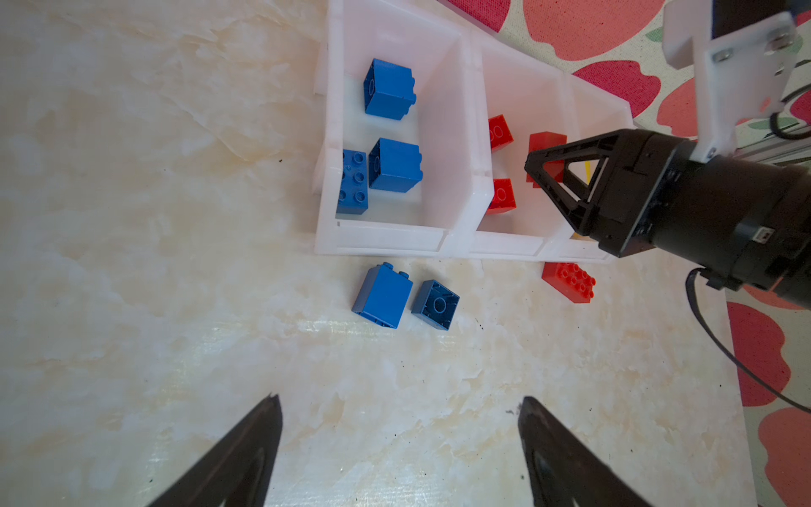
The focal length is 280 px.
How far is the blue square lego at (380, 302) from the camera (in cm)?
20.7
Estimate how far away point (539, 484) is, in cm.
8.2
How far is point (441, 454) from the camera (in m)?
0.251
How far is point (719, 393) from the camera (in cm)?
46.6
